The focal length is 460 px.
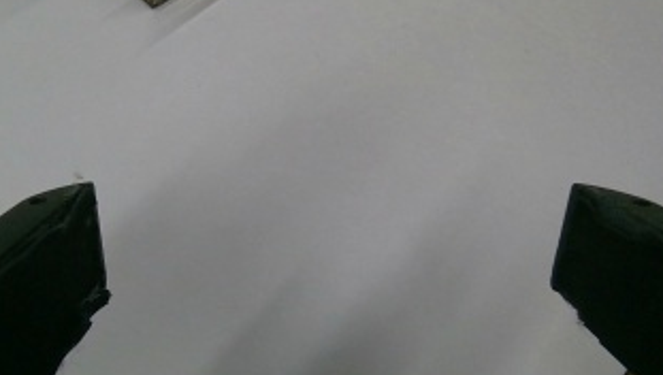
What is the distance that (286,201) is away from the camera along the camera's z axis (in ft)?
0.518

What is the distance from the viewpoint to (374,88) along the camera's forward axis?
0.592 feet

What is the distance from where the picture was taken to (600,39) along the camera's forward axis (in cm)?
20.0

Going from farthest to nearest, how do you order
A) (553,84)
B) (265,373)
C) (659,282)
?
(553,84) > (265,373) > (659,282)

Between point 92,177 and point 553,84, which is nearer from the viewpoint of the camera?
point 92,177

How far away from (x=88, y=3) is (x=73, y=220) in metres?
0.150

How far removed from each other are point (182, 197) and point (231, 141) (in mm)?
27

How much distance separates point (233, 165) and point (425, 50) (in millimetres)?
91

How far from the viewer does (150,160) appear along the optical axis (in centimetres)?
15.9

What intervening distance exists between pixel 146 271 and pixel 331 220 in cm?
6.3

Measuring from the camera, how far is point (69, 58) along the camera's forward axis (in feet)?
0.571

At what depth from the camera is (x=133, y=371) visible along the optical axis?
0.431ft

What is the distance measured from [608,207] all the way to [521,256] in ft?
0.262

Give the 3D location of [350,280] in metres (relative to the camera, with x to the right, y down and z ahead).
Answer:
(0.006, 0.030, 0.149)

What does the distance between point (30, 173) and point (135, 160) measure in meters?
0.036

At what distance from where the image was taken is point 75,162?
0.156 m

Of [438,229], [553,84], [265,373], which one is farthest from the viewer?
[553,84]

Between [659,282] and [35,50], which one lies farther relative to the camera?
[35,50]

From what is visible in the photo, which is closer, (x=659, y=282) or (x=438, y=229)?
(x=659, y=282)

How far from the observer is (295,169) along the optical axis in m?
0.163

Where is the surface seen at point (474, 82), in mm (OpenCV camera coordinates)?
(55, -41, 186)

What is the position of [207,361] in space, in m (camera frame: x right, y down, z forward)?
(-0.037, 0.052, 0.135)

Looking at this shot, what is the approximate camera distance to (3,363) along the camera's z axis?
5.9cm
